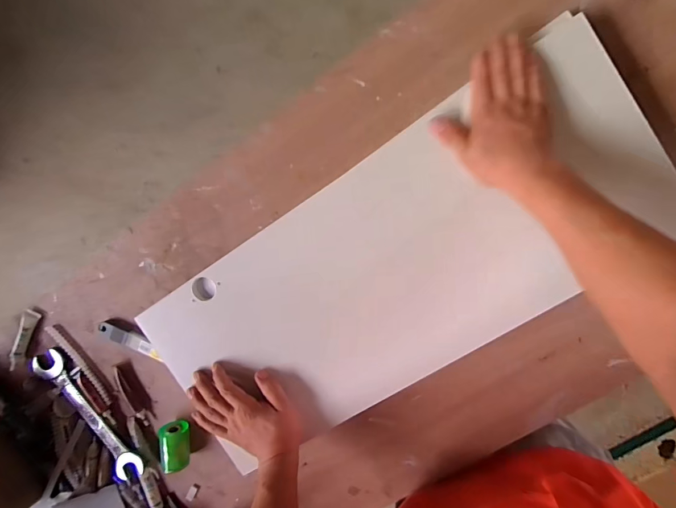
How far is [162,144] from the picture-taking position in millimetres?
1231

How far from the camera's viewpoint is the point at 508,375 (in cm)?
53.8

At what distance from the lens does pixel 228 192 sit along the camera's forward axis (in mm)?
541

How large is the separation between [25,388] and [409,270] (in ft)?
2.181

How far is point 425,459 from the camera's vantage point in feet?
1.858

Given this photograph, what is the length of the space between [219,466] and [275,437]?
0.199m

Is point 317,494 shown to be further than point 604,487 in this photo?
Yes

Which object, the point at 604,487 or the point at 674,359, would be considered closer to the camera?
the point at 674,359

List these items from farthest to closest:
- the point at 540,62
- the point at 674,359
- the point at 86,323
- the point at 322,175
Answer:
the point at 86,323, the point at 322,175, the point at 540,62, the point at 674,359

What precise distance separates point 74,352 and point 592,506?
2.531 feet

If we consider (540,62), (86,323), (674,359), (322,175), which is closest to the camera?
(674,359)

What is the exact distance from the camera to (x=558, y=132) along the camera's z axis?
0.433 meters

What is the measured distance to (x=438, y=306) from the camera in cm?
48.7

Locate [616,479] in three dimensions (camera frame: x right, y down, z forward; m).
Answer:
(0.367, 0.298, 0.487)

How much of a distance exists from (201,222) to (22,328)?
361 millimetres

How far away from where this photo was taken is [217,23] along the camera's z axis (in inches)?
48.16

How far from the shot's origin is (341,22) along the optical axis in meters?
1.208

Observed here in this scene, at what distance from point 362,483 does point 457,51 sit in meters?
0.647

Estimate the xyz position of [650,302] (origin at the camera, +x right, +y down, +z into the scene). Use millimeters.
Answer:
(261, 40, 308)

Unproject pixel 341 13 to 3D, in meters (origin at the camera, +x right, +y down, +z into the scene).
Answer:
(0.010, -0.783, 1.202)

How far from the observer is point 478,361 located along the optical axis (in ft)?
1.787

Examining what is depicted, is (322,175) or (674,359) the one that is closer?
(674,359)

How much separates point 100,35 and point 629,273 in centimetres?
157.9
